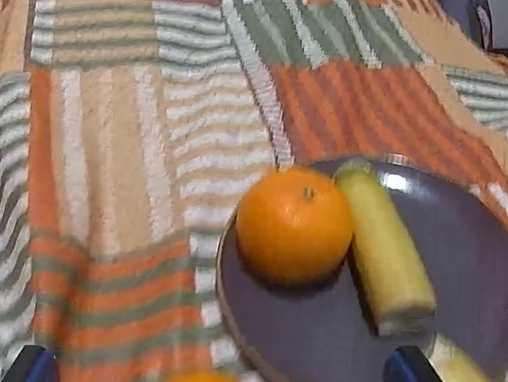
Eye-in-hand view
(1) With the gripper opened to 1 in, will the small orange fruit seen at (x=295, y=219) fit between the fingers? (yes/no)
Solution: No.
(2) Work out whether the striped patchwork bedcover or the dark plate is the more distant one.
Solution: The striped patchwork bedcover.
